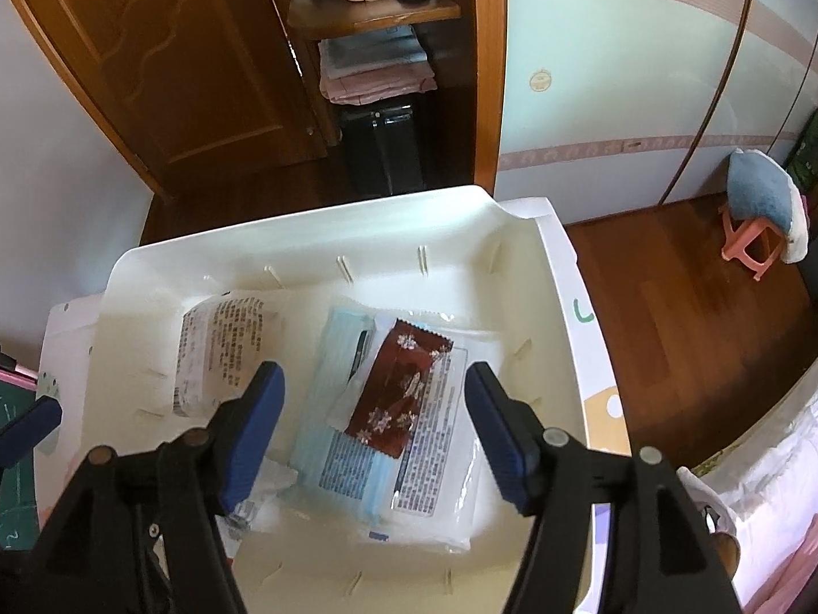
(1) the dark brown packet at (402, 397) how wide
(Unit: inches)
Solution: 1.3 inches
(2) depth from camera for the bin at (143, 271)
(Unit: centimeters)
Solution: 24.5 centimeters
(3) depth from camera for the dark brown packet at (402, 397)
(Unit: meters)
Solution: 0.195 meters
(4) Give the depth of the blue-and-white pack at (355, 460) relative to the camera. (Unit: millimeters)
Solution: 191 millimeters
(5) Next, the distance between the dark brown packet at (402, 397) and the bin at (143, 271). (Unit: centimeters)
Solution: 22.6 centimeters
